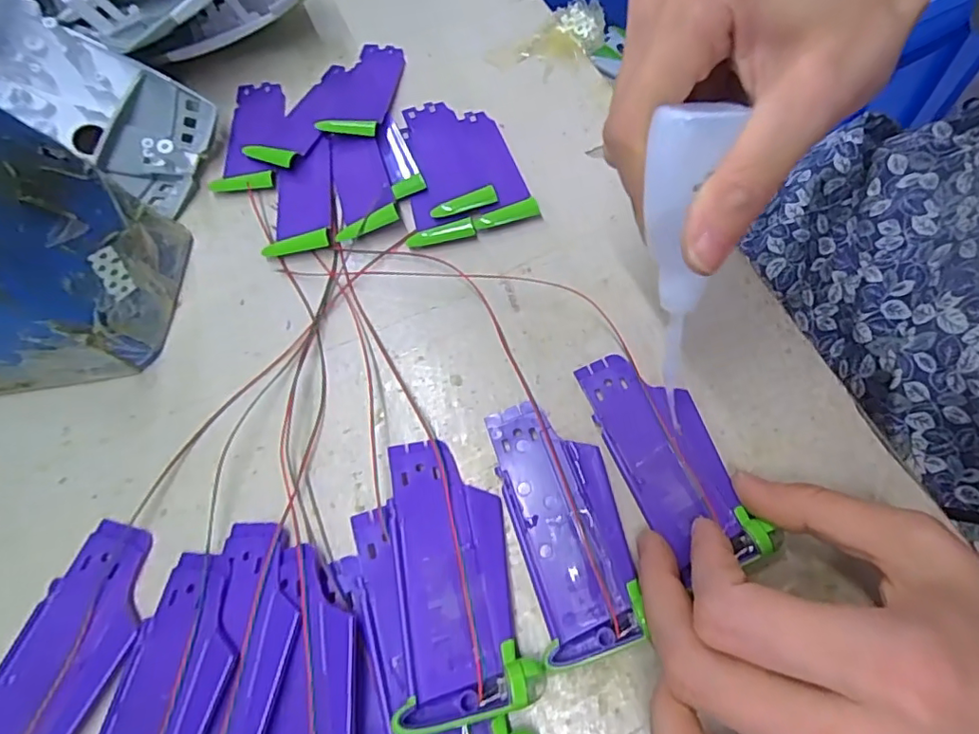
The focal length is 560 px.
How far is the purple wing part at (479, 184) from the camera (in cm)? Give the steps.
Edges: (440, 102), (440, 244)
Actual size ≈ 7.2 cm
Apparent size = 244 - 102 = 142 px
Distance from the camera = focal length · actual size / apparent size = 560 · 7.2 / 142 = 28.4 cm
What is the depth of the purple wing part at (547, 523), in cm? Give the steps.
Edges: (529, 402), (595, 658)
Actual size ≈ 9.6 cm
Apparent size = √((595 - 529)² + (658 - 402)²) = 264 px
Distance from the camera = focal length · actual size / apparent size = 560 · 9.6 / 264 = 20.4 cm
